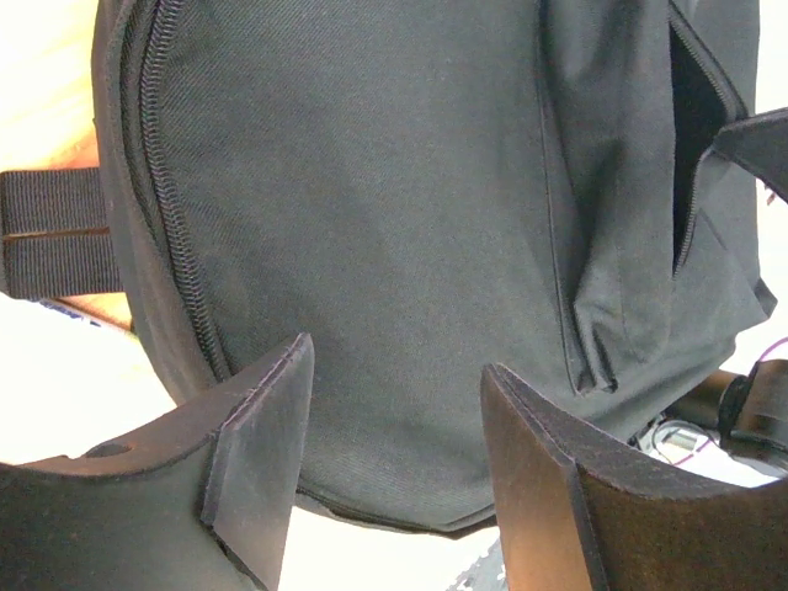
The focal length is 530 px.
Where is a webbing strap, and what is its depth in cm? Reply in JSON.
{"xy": [28, 237], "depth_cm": 22.0}
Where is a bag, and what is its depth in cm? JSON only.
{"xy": [420, 181], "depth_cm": 21.6}
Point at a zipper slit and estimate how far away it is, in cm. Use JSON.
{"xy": [185, 261], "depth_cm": 15.2}
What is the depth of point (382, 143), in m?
0.204
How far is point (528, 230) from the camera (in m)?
0.251
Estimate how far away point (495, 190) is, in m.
0.239
